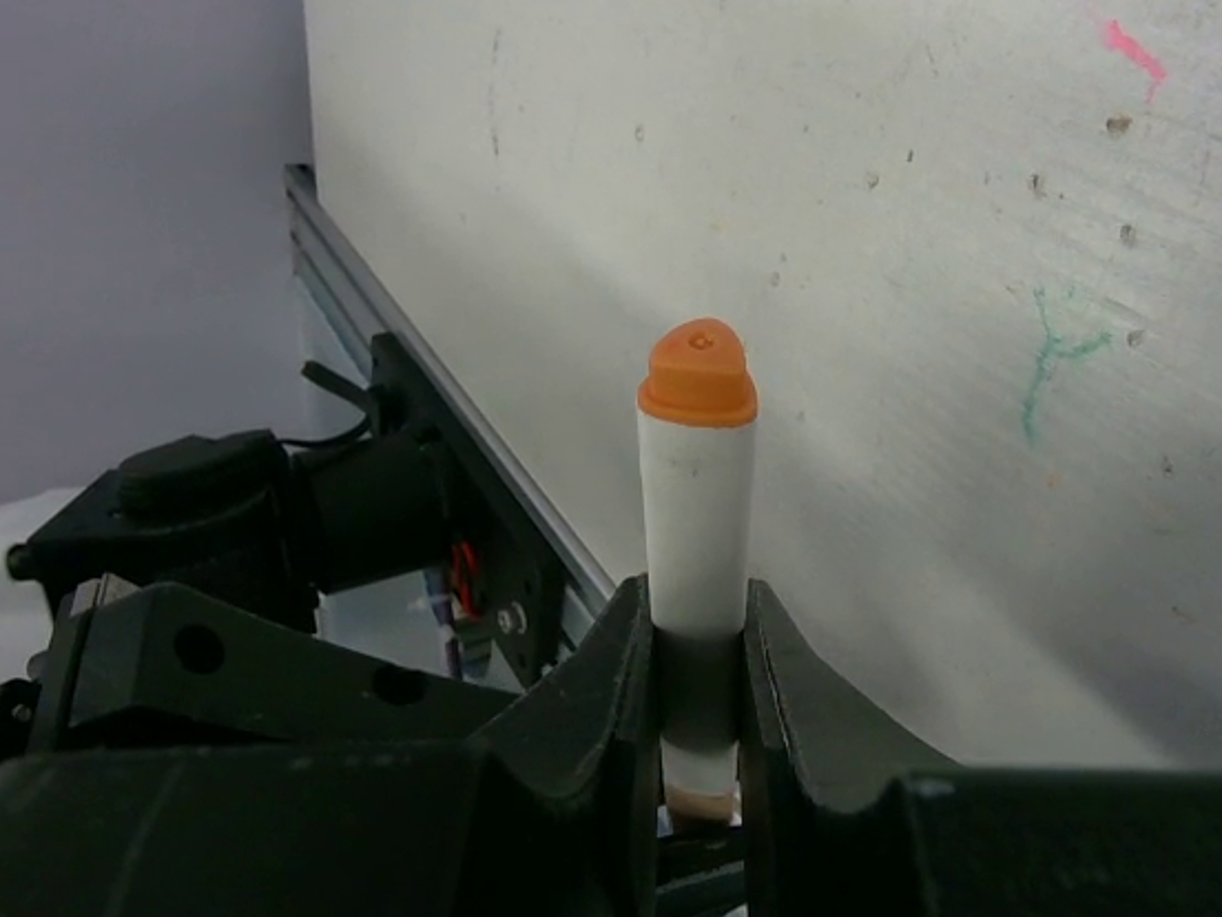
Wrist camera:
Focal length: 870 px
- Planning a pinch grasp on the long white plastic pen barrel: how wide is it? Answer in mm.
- Approximately 12 mm
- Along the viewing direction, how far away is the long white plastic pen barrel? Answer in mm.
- Approximately 93 mm
